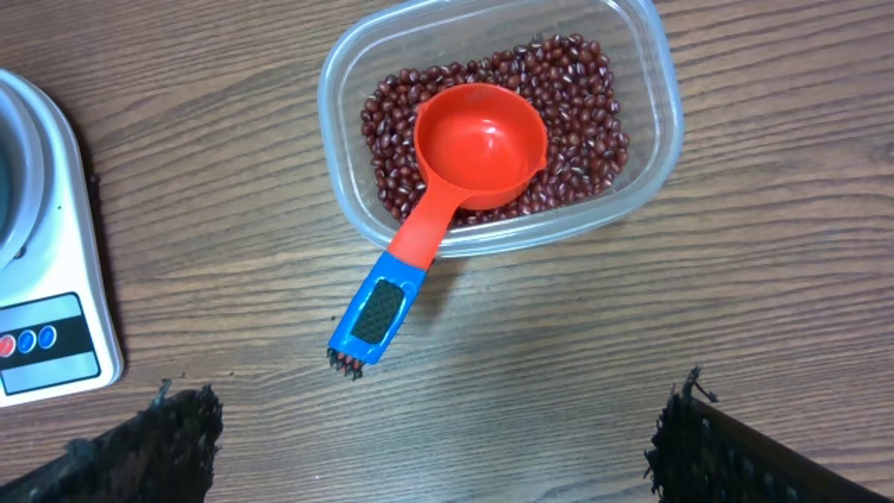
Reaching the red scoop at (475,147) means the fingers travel 1.6cm right, 2.0cm up and 16.9cm forward.
